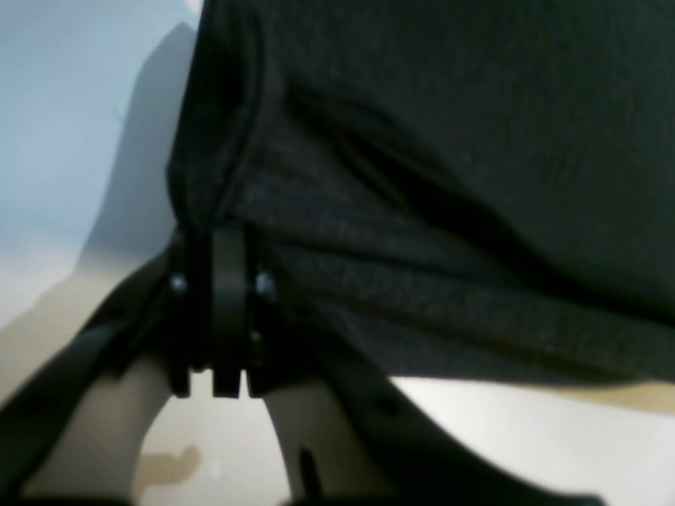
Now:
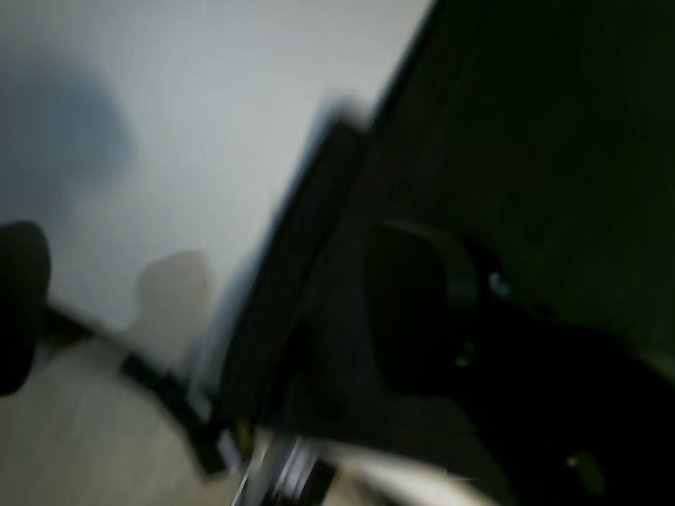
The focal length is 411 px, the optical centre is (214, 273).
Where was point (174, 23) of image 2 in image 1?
out of view
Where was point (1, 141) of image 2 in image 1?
out of view
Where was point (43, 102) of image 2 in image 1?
out of view
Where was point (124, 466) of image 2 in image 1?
out of view
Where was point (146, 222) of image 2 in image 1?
out of view
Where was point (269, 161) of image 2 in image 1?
out of view
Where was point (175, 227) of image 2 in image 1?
out of view
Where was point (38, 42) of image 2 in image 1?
out of view
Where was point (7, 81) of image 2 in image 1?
out of view
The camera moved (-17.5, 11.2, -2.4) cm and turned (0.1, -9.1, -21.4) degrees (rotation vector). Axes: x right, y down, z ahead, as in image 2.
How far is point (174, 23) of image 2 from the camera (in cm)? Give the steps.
In image 1: out of view, so can't triangulate
Estimated depth ≈ 19.5 cm
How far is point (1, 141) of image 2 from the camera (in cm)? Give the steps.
In image 1: out of view, so can't triangulate
Estimated depth ≈ 19.8 cm
